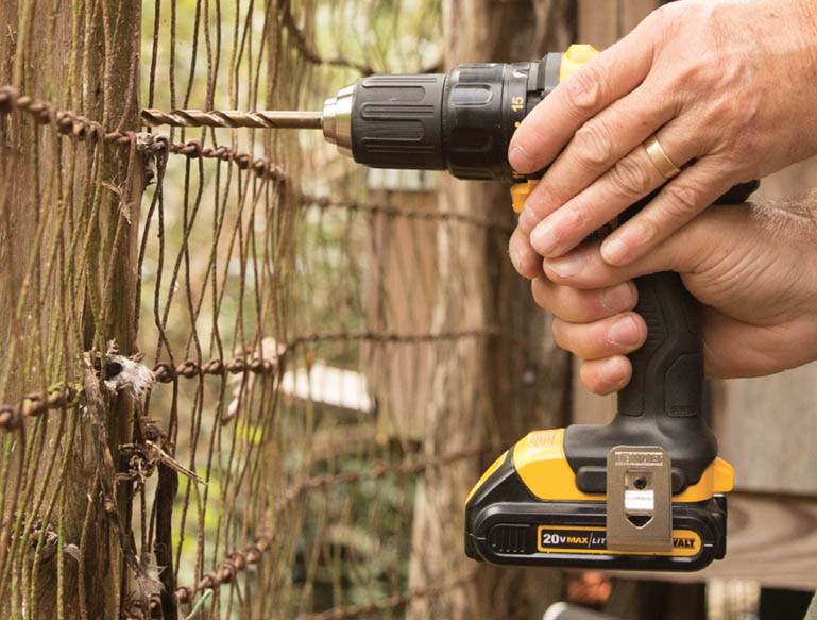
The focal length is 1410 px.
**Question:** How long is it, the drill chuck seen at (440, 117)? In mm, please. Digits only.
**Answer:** 90

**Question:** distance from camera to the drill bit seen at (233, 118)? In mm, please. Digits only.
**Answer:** 527

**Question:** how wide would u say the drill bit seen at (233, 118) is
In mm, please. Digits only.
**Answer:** 6

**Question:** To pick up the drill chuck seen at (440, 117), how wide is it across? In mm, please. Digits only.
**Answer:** 39

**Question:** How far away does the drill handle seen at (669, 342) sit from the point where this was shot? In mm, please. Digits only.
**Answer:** 558

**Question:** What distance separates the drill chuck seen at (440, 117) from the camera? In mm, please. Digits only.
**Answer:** 537

